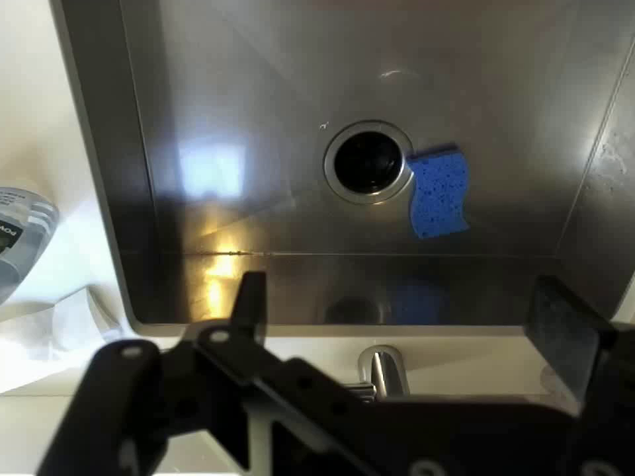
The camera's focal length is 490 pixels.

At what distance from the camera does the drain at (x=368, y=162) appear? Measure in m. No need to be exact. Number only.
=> 0.61
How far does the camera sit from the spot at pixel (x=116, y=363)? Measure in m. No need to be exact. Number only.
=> 0.10
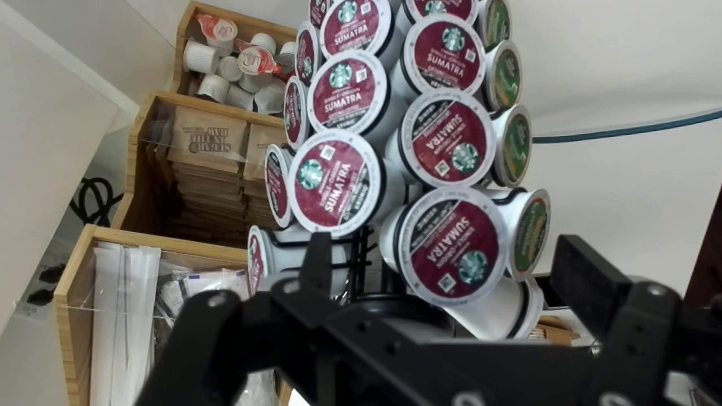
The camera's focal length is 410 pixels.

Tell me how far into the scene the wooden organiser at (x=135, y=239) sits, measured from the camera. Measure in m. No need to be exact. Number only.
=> 0.30
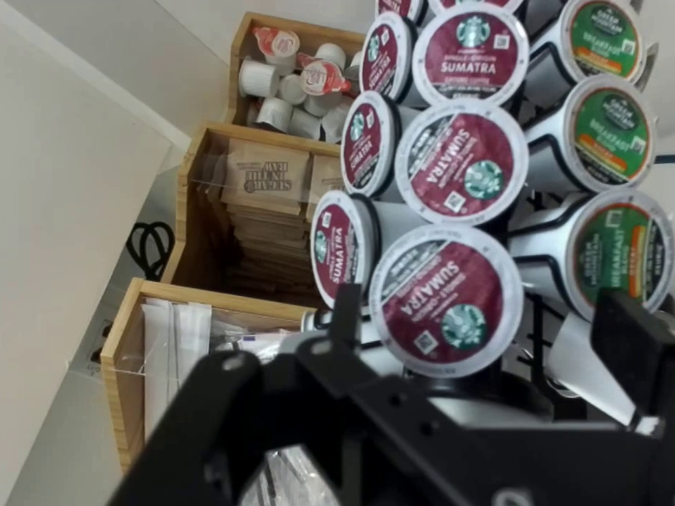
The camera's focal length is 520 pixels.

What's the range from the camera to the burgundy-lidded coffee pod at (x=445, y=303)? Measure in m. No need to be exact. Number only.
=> 0.18
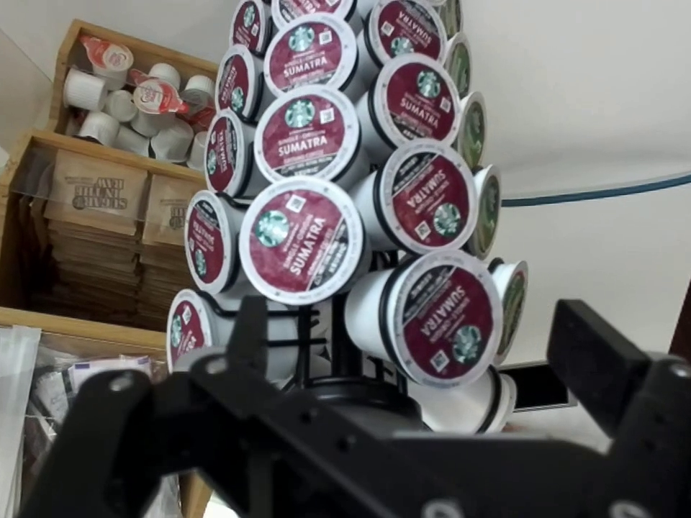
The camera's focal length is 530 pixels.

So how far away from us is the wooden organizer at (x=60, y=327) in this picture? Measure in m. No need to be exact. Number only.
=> 0.30
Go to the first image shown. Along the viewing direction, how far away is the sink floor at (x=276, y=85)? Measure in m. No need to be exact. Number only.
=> 0.55
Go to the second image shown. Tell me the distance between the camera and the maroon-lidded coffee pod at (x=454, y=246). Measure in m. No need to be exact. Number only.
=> 0.18
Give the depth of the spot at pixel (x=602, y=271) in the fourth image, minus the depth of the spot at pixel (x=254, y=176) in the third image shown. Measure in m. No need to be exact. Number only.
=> 0.34
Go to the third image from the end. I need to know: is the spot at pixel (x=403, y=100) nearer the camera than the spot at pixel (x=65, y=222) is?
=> yes
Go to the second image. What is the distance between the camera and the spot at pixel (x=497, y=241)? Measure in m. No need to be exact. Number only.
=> 0.18
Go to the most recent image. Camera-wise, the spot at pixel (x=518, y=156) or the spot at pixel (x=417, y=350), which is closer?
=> spot at pixel (x=417, y=350)
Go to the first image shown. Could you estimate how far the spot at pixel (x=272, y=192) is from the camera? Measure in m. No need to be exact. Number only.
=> 0.63
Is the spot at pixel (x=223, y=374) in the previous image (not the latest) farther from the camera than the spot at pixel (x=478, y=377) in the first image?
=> no
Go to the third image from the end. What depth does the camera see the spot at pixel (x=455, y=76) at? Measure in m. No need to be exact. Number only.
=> 0.21
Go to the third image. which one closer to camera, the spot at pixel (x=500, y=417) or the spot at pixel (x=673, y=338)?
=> spot at pixel (x=673, y=338)
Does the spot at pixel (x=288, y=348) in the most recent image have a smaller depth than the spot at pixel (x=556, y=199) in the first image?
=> yes
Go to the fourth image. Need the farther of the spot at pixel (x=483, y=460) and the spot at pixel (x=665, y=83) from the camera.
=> spot at pixel (x=665, y=83)
